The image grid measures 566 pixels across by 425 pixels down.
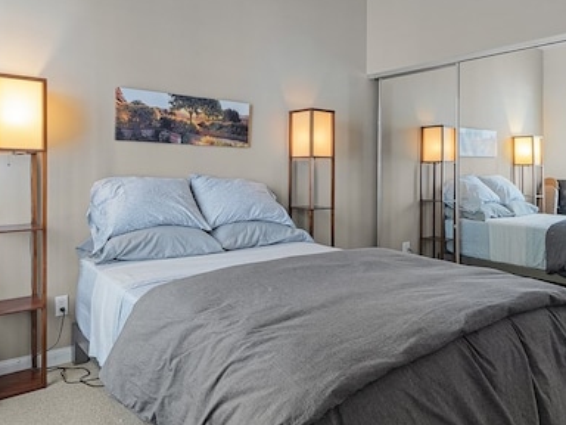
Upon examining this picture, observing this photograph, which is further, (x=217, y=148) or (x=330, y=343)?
(x=217, y=148)

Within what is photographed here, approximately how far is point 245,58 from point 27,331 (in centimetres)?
246

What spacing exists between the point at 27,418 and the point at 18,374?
53 centimetres

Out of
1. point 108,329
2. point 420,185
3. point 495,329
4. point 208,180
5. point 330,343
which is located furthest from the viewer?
point 420,185

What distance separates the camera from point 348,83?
449 centimetres

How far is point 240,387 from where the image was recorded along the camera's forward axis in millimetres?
1325

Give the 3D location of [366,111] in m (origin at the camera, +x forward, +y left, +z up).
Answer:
(4.66, -0.80, 0.99)

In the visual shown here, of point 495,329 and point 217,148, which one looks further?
point 217,148

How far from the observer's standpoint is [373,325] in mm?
1516

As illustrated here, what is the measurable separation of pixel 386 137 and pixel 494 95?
3.55ft

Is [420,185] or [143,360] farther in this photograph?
[420,185]

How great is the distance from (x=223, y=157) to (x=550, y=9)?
8.33 ft

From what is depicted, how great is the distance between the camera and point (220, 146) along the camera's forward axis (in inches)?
142

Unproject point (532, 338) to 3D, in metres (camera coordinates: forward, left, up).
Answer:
(1.74, -0.86, -0.43)

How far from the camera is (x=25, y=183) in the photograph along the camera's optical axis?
8.96ft

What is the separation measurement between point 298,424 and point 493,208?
10.7ft

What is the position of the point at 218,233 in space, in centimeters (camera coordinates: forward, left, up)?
(308, 42, -13)

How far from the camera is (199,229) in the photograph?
300 centimetres

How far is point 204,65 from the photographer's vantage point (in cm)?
347

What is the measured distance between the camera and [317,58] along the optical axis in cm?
422

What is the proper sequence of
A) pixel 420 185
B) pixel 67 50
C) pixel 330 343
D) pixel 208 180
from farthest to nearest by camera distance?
pixel 420 185 > pixel 208 180 > pixel 67 50 > pixel 330 343

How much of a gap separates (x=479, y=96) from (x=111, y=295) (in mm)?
3199

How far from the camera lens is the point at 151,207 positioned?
2846mm
